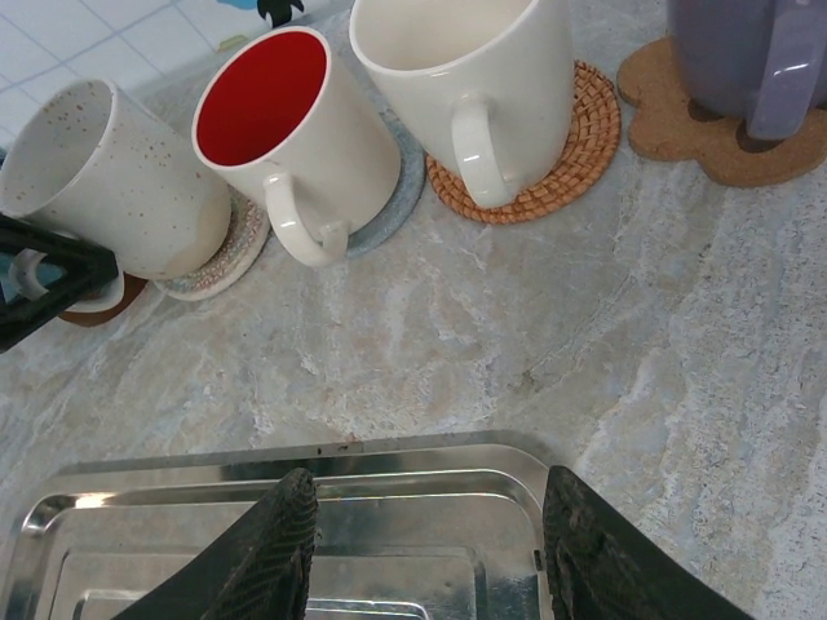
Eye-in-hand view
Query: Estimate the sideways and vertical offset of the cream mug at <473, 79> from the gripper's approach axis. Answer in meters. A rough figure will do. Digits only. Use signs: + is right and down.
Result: 0.02, -0.07
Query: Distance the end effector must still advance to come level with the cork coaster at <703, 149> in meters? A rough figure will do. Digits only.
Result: 0.17
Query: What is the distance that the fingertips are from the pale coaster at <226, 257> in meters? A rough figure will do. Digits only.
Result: 0.28
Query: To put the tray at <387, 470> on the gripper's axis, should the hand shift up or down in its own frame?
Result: down
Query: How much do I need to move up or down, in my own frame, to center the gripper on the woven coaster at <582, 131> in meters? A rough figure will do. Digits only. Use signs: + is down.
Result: -0.04
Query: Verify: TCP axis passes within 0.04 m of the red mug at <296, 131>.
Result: no
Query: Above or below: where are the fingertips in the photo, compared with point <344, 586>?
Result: above
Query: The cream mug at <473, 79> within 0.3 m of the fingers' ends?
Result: yes
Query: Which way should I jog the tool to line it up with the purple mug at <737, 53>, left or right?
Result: right
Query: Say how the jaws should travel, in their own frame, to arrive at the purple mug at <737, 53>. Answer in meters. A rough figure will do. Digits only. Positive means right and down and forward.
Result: 0.12, -0.08, 0.14
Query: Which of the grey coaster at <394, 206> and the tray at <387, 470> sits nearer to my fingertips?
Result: tray
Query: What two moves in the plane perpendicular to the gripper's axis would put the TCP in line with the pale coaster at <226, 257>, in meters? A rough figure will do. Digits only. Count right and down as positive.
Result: -0.13, 0.04
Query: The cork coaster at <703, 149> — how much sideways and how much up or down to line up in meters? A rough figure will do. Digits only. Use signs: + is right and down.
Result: 0.13, -0.04
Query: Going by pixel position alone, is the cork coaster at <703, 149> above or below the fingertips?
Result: above
